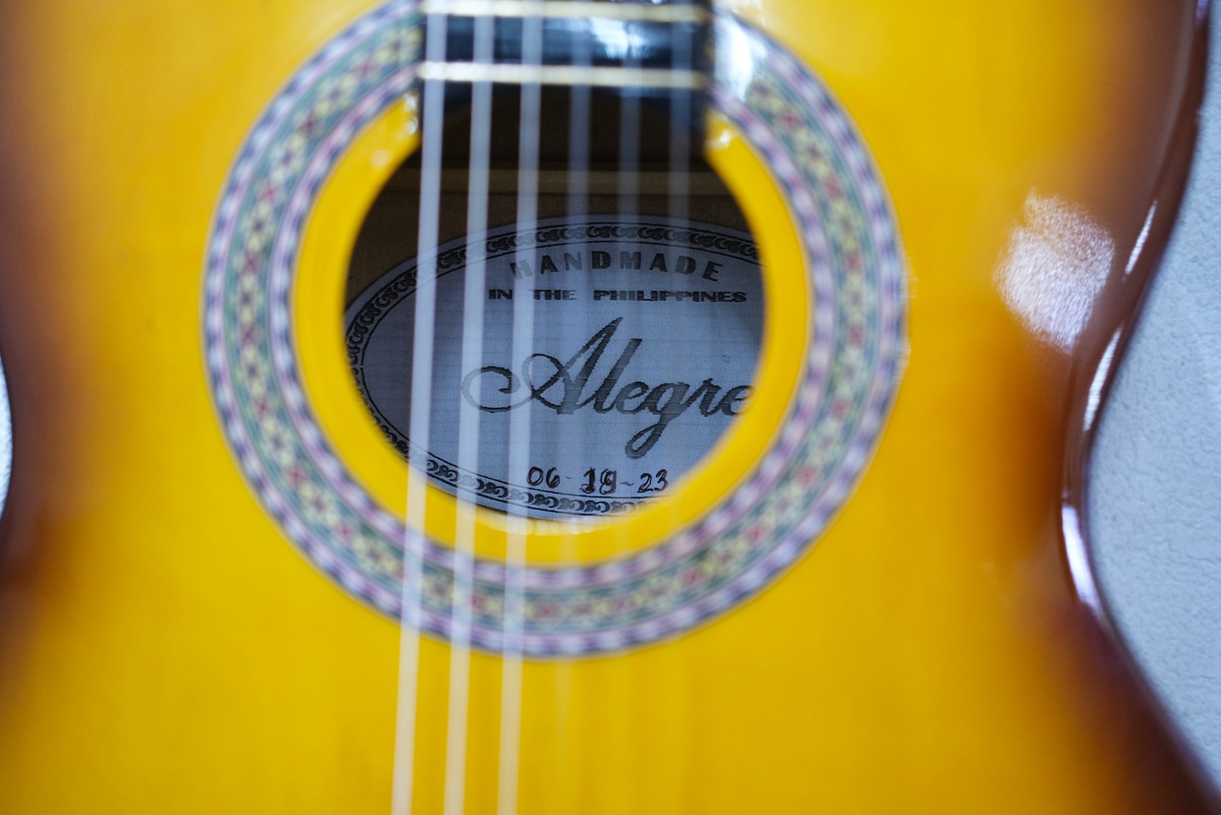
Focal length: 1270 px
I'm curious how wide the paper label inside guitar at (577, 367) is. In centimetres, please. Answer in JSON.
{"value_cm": 9.6}
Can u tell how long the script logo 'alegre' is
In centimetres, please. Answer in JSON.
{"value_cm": 6.7}
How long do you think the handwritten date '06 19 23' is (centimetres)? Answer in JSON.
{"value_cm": 3.5}
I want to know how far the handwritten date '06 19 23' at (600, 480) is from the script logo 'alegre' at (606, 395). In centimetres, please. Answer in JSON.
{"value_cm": 2.1}
